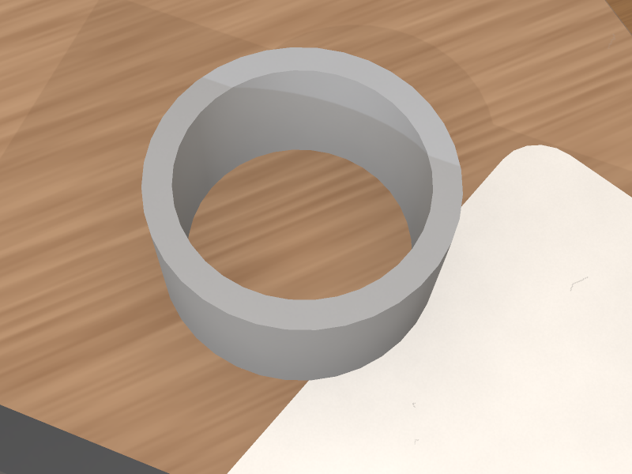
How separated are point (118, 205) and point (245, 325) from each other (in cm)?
8.7

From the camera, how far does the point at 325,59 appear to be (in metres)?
0.285

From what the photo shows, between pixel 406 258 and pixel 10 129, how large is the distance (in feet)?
0.516

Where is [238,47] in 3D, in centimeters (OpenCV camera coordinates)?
(-2.9, -7.2, 34.5)

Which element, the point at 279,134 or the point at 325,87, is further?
the point at 279,134

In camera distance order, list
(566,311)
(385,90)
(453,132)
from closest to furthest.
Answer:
(385,90), (566,311), (453,132)

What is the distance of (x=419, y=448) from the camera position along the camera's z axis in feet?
0.929

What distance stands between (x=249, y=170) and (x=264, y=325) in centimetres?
9.0

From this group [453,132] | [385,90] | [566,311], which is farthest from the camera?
[453,132]

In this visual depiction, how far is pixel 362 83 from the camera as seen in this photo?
282 millimetres

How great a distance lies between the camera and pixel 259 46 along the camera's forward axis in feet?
1.135

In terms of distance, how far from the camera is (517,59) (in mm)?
347

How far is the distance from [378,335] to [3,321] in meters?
0.122

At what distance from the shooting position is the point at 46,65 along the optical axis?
1.112 feet

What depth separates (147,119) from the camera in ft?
1.085

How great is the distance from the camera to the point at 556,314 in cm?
30.3

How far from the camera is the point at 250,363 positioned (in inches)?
11.16

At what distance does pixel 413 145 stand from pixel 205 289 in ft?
0.263

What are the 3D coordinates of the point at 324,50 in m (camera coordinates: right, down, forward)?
(0.003, -0.058, 0.287)

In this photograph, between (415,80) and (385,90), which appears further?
(415,80)

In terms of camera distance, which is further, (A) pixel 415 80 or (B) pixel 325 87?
(A) pixel 415 80

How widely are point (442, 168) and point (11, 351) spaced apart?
5.80 inches

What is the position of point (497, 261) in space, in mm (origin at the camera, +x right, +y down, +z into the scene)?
(61, 8, 311)
